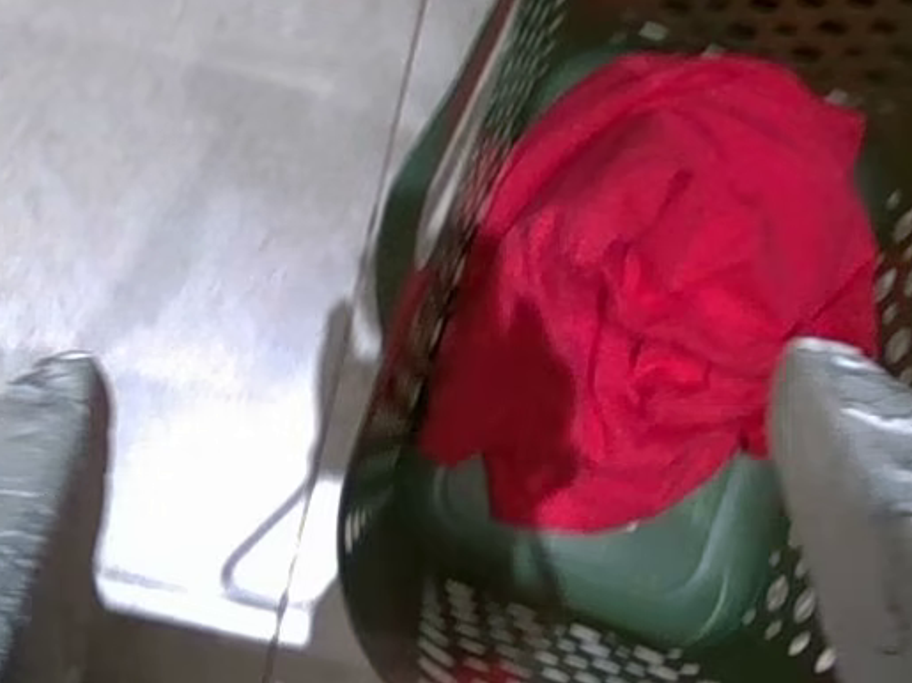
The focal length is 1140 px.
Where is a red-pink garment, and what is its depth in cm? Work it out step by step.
Location: (670, 246)
Edges: (604, 527), (745, 58)
Size in the image = √((745 - 604)² + (527 - 58)²) = 490 px
Real size ≈ 27.3 cm
Distance from the camera = focal length × real size / size in the image = 1140 × 27.3 / 490 = 63.5 cm
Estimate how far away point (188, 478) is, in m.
0.690
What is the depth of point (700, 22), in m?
0.613
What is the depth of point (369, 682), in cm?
69.4
